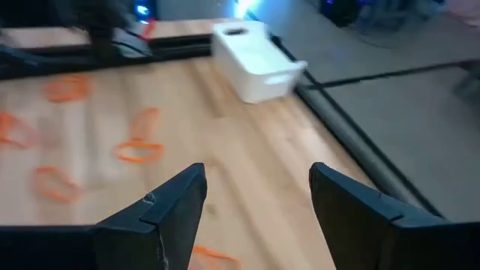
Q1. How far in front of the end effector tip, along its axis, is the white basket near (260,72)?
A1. That'd be 375 mm.

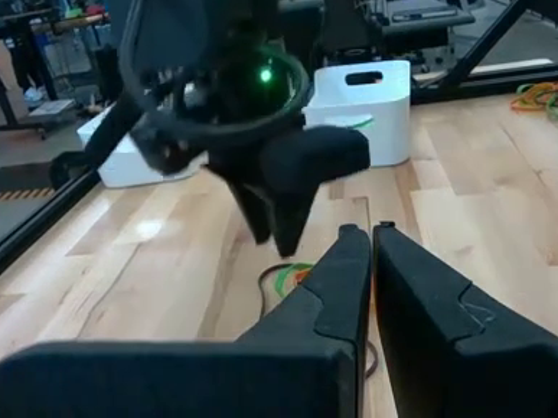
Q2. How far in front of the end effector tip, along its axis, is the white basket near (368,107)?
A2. That'd be 391 mm.

